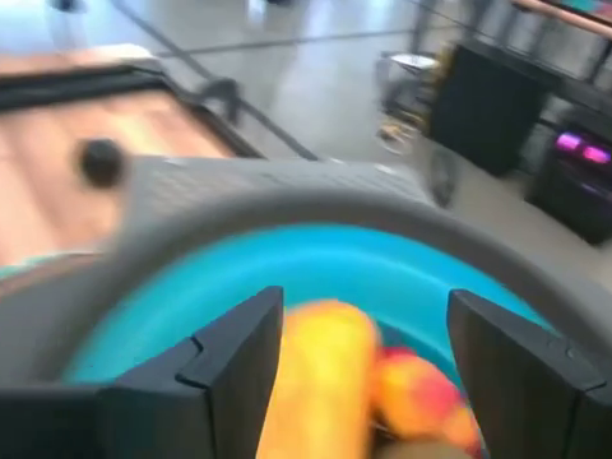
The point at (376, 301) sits 0.193 metres from the camera.
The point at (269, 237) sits 0.185 metres from the camera.
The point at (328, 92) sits 2.872 metres from the camera.
